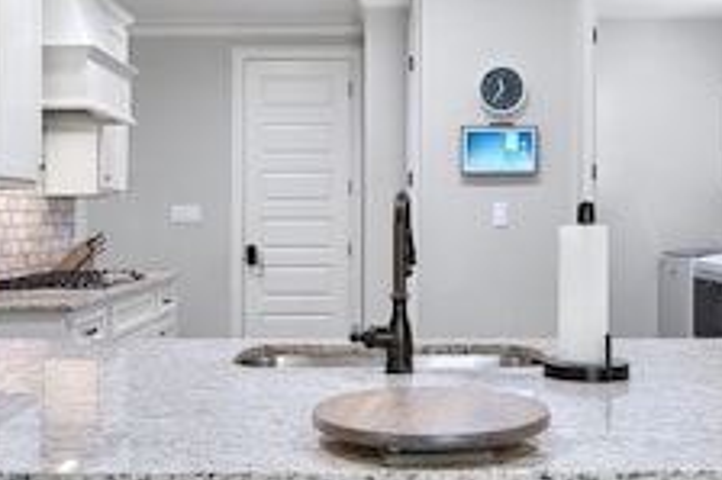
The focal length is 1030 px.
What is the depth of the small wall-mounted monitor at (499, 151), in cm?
487.9
